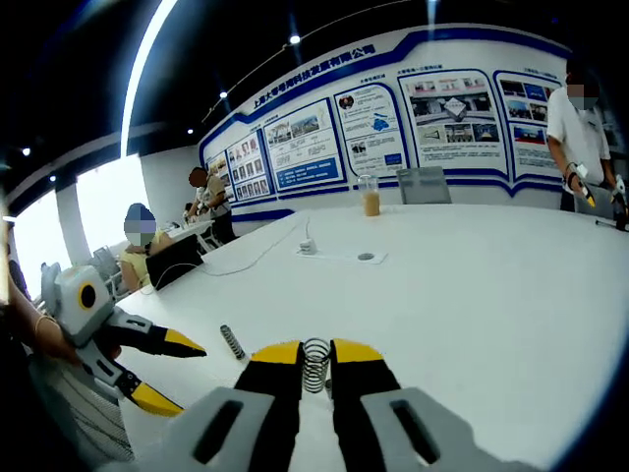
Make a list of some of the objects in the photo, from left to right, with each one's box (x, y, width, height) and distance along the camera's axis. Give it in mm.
- black laptop: [146, 235, 56, 55], 599 mm
- white power adapter: [300, 238, 17, 17], 563 mm
- gray chair: [397, 166, 55, 39], 1513 mm

